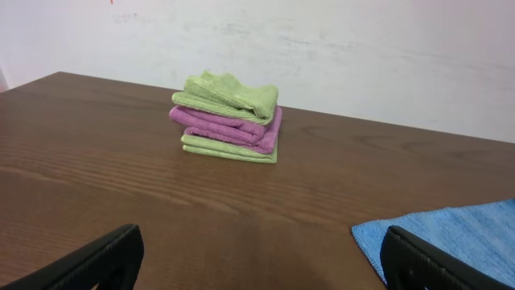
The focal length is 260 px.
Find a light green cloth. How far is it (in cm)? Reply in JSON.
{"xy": [215, 95], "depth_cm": 38.9}
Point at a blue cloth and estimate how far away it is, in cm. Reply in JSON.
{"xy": [471, 230], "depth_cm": 34.6}
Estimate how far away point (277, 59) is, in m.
0.618
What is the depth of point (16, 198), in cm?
30.4
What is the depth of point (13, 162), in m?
0.356
